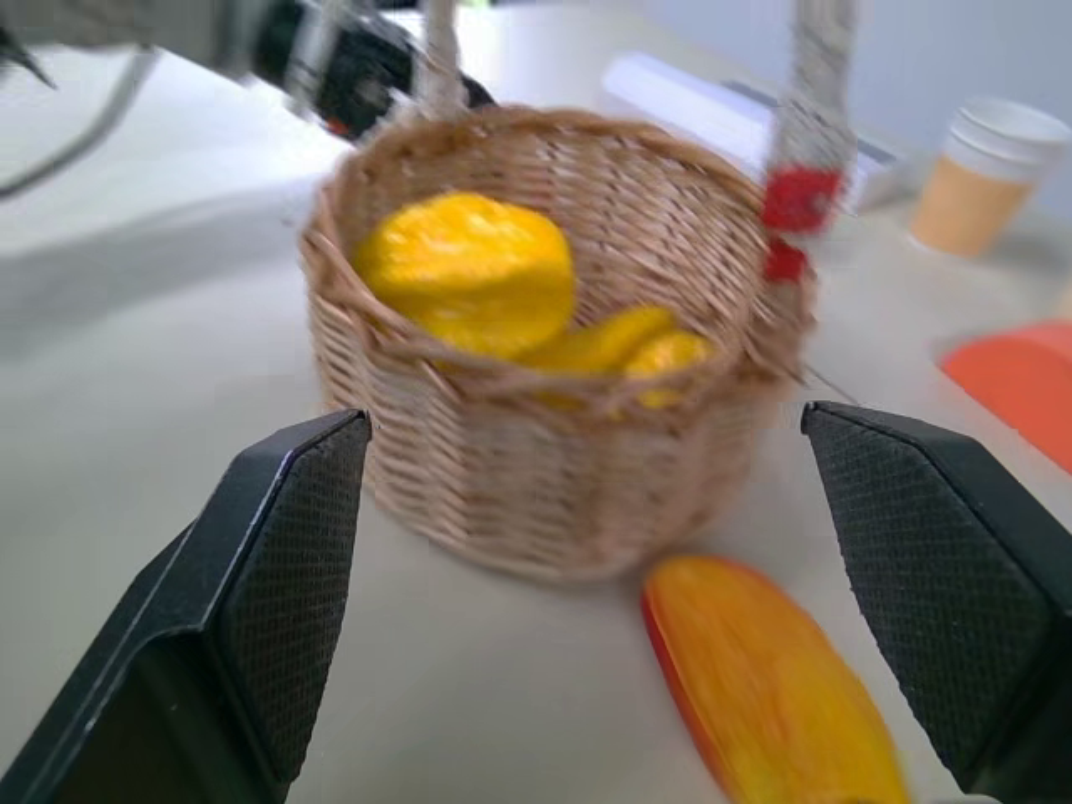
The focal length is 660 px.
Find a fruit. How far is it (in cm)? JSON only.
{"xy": [474, 267], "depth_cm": 24.8}
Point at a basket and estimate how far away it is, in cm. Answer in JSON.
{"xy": [530, 486], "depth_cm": 20.0}
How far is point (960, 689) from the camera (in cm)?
6.7
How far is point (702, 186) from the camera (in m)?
0.289
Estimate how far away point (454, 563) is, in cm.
24.2
